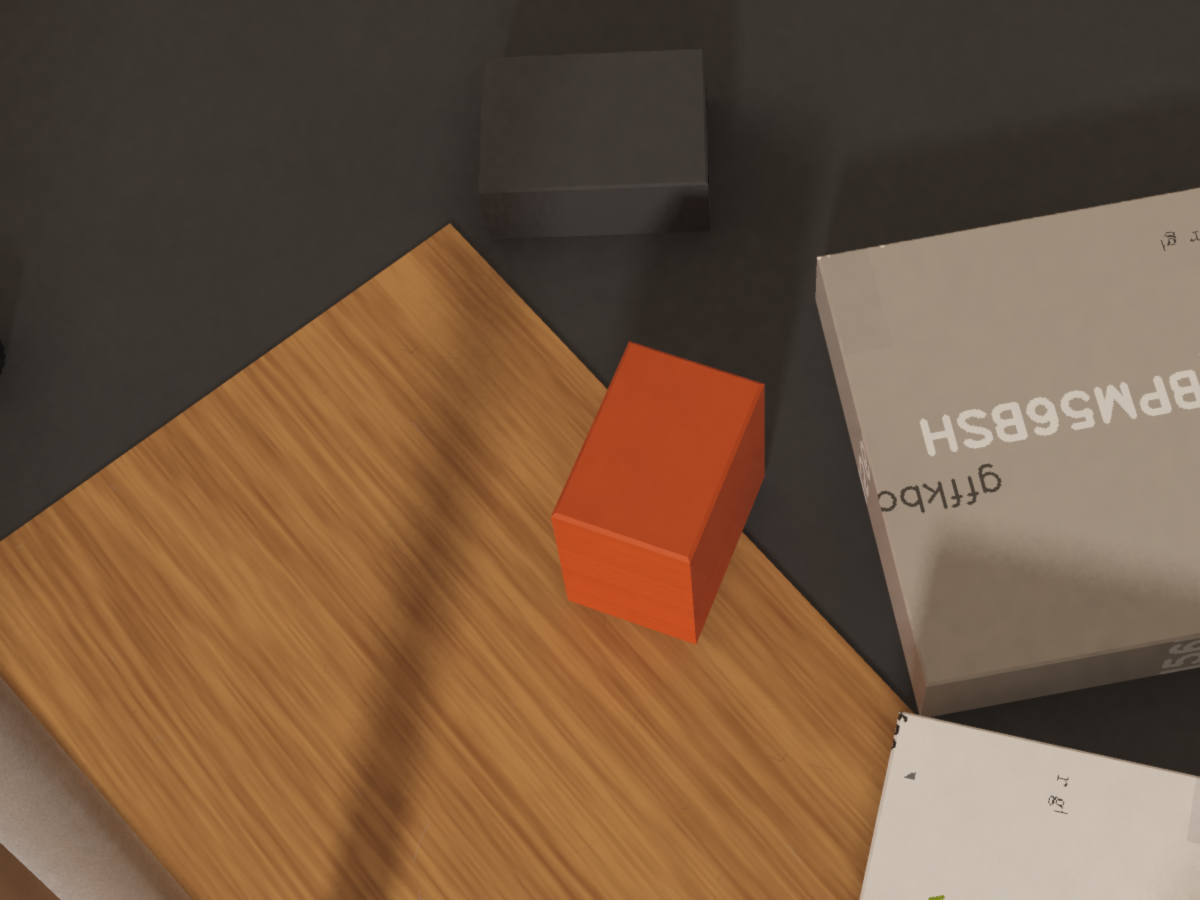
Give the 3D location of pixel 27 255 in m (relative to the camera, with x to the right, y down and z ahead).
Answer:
(-0.184, -0.062, 0.710)

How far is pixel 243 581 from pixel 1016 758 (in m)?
0.23

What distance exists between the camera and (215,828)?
24.30 inches

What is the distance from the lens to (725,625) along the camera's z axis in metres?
0.63

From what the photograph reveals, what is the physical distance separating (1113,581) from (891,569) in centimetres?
6.1

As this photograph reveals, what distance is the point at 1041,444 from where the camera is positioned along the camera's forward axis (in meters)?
0.63

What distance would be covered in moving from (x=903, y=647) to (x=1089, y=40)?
0.732 ft

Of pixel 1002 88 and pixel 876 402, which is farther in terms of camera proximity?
pixel 1002 88

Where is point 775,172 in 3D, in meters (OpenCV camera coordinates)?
(0.056, -0.088, 0.705)

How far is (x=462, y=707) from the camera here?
0.63 m

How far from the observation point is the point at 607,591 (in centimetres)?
62.2

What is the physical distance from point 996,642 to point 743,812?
84 millimetres

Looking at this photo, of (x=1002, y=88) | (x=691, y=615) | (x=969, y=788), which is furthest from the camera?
(x=1002, y=88)

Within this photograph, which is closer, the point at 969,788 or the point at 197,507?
the point at 969,788

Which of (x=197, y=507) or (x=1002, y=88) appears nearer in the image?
(x=197, y=507)

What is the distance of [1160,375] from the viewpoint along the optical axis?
0.63 m

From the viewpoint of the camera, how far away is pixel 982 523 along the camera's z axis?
0.62m

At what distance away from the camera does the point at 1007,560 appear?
610mm

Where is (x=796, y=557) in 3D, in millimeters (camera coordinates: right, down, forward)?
(57, 31, 644)

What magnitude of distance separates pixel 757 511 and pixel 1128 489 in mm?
107

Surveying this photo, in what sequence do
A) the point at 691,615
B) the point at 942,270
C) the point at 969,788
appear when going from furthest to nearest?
the point at 942,270 > the point at 691,615 > the point at 969,788

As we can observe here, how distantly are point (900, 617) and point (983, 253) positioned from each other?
0.11 m

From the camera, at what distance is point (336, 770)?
62.3 cm
